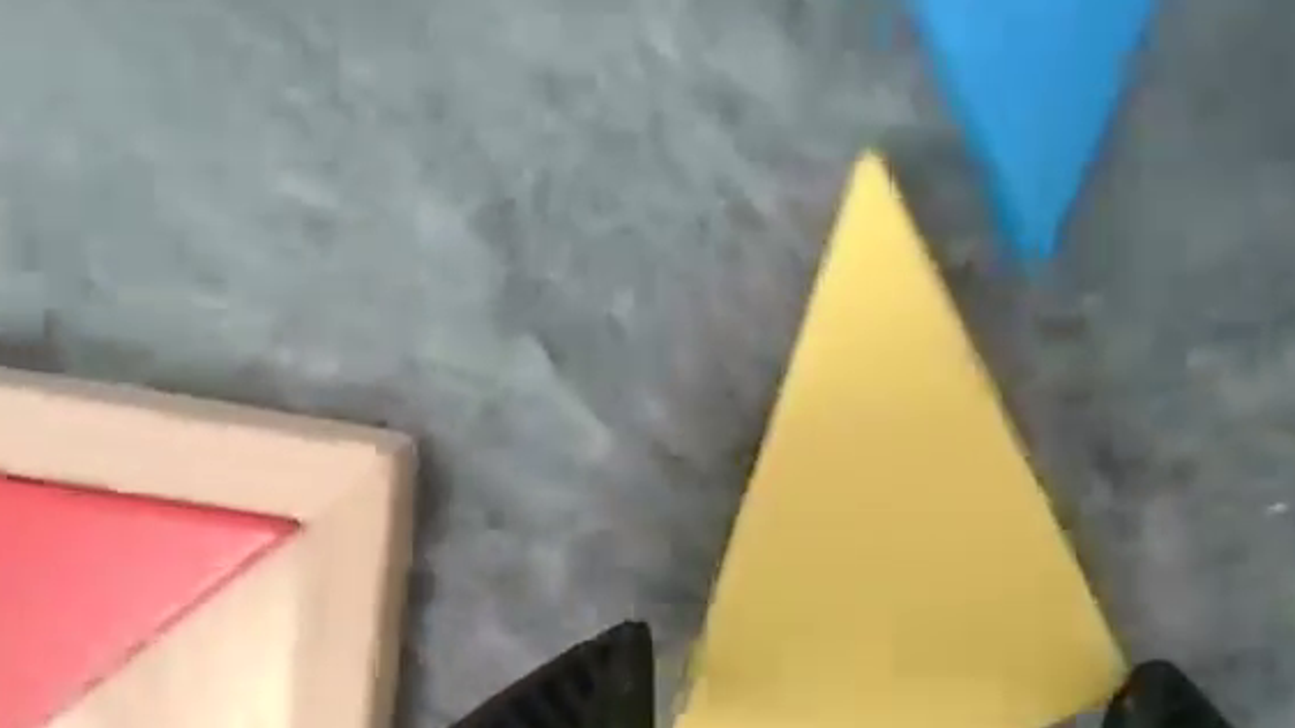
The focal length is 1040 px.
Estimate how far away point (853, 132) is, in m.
0.12
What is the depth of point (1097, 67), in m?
0.12
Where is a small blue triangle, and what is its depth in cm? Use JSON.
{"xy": [1033, 21], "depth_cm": 11.5}
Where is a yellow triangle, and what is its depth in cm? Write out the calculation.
Location: (904, 620)
Edge pixels: (736, 527), (1116, 647)
Span in pixels = √((1116 − 736)² + (647 − 527)²) = 398 px
Actual span ≈ 4.9 cm
Distance from the camera = focal length × actual span / span in pixels = 1040 × 4.9 / 398 = 12.8 cm
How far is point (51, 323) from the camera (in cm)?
13.1
